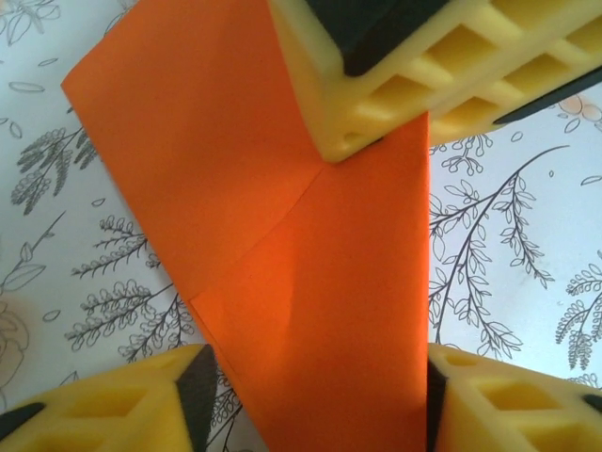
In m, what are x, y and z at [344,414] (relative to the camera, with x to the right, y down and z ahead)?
(0.009, 0.044, 0.084)

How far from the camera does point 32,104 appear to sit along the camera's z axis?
134mm

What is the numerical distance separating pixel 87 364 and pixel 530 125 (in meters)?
0.18

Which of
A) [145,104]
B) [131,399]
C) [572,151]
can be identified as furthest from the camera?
[572,151]

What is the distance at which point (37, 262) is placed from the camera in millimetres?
112

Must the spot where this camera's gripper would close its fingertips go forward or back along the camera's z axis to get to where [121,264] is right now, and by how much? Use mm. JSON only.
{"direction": "forward", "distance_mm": 21}

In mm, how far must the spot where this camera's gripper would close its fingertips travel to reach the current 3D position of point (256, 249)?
33

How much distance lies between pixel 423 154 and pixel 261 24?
0.232ft

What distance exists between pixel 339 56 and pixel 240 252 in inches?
2.57

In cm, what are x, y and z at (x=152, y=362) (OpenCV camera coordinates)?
(-3.4, 3.0, 8.1)

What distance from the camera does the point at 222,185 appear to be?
0.11m

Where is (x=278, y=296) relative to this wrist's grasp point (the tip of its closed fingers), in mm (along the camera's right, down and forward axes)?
(-8, -16, 3)

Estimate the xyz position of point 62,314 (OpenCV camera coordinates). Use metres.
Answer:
(-0.071, 0.026, 0.107)

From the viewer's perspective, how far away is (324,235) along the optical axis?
0.09 meters

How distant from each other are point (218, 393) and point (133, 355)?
2.7cm

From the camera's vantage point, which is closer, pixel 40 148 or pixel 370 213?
pixel 370 213

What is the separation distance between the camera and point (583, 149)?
0.15 metres

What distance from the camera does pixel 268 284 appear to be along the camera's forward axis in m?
0.10

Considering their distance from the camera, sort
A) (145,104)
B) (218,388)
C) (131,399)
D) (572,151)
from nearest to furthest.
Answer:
1. (131,399)
2. (218,388)
3. (145,104)
4. (572,151)

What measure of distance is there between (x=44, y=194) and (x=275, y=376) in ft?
0.32

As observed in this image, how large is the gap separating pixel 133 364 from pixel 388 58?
0.255 ft

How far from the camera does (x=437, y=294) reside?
0.392 feet

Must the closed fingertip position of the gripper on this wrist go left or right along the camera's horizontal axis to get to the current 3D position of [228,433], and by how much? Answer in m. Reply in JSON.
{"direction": "left", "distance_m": 0.023}

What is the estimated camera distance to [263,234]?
0.10 m

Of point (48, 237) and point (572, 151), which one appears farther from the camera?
point (572, 151)

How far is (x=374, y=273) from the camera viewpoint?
0.273ft

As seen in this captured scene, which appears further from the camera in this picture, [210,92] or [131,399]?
[210,92]
